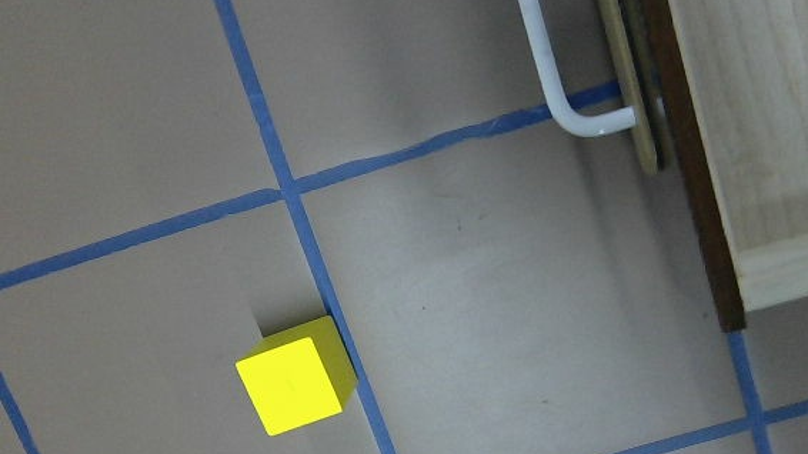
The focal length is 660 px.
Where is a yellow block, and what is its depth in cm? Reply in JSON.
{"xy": [297, 376], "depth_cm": 38.9}
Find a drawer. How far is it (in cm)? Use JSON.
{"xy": [800, 102], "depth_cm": 38.3}
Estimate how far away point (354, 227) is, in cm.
41.2
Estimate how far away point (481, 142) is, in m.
0.399
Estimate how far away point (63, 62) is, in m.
0.389
